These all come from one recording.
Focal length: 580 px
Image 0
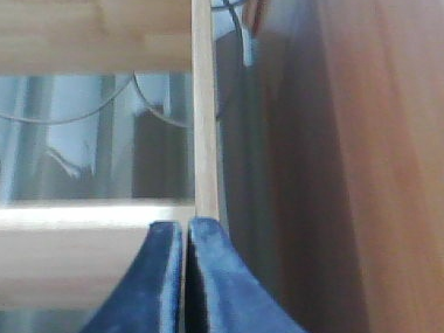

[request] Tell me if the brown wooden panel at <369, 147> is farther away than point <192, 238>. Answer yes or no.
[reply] yes
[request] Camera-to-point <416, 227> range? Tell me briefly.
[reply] About 40.3 cm from the camera.
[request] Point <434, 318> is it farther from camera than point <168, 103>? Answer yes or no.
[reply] no
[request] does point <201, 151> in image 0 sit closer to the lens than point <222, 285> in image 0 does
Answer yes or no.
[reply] no
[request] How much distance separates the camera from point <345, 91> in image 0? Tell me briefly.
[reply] About 52.4 cm from the camera.
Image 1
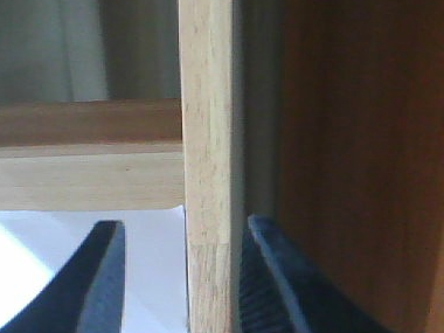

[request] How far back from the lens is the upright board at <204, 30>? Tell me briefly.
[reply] Depth: 14.0 cm.
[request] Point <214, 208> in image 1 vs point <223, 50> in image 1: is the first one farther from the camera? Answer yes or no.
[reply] yes
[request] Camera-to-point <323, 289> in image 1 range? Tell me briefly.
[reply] It's roughly 8.9 cm from the lens.
